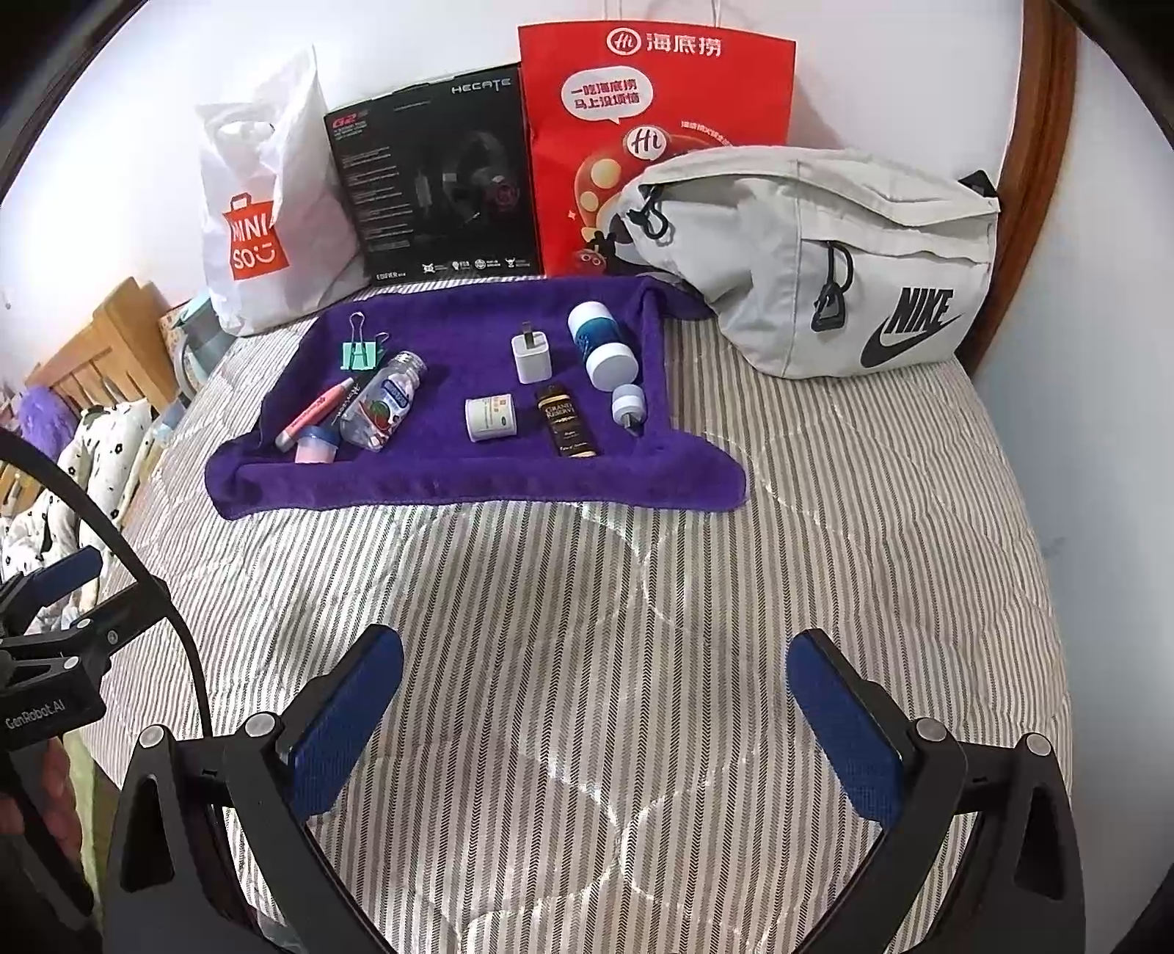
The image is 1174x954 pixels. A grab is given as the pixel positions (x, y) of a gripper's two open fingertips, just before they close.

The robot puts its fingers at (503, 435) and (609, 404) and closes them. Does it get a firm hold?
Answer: No

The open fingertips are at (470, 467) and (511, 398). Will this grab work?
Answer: Yes

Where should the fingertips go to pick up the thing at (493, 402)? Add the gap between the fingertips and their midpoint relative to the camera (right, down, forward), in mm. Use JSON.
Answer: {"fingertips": [[442, 443], [546, 409]], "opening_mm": 78, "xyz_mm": [-73, -53, 314]}

